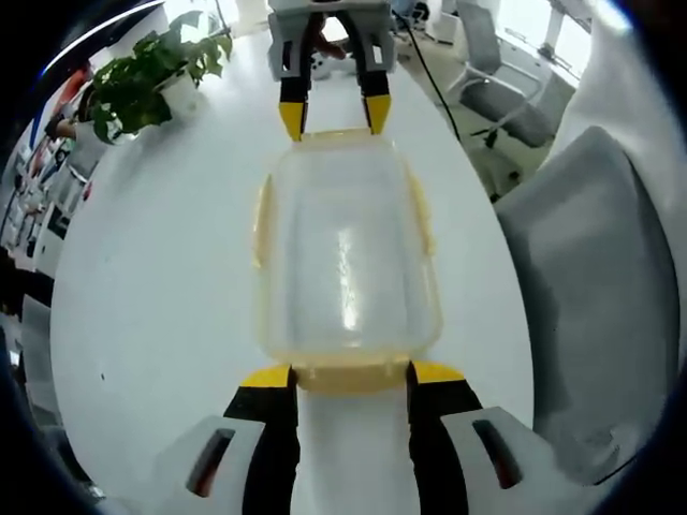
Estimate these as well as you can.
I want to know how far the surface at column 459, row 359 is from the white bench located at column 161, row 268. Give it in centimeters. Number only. 34.6
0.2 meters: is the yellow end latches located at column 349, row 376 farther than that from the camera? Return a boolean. false
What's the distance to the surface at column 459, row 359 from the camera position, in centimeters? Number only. 17.1
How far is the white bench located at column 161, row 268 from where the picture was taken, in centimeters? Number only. 21.5
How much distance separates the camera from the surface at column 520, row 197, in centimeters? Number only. 20.2
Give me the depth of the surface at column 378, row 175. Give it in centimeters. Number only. 23.7
